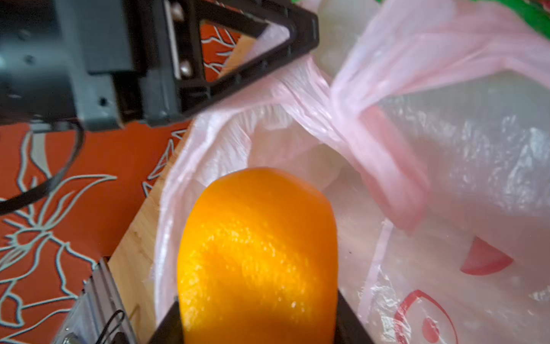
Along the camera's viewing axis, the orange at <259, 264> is 7.3 cm out.
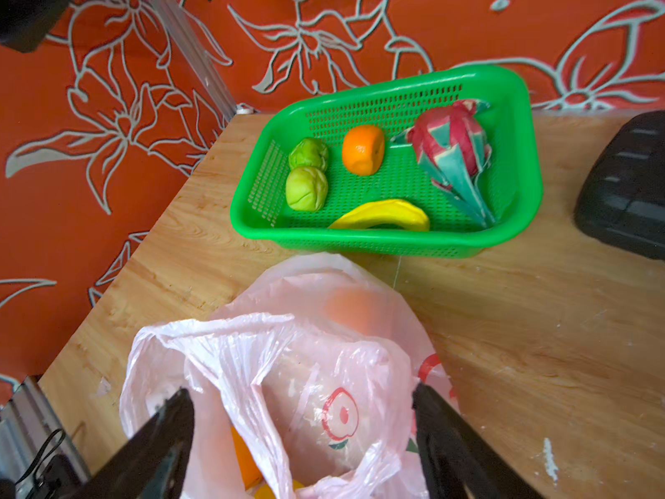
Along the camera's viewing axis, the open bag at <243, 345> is 18.4 cm out.
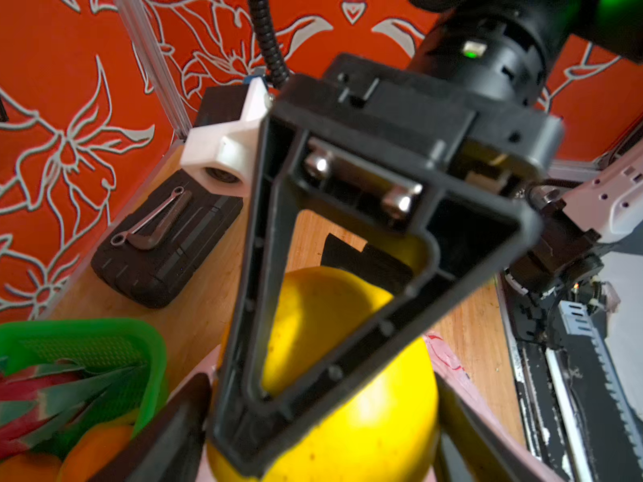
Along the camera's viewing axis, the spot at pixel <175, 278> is 41.7 cm out.
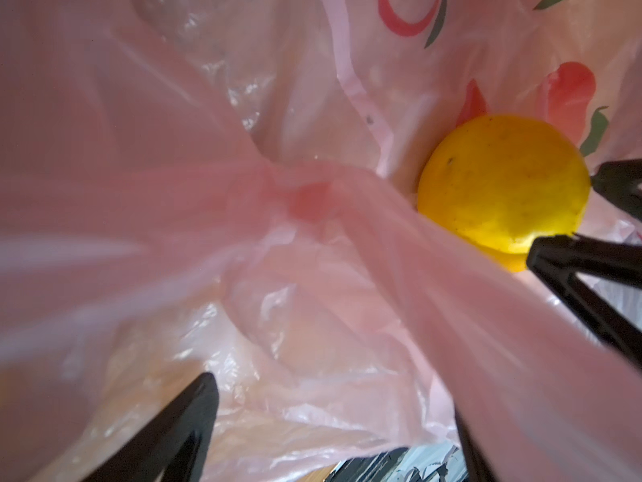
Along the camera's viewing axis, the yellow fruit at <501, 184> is 11.6 cm out.
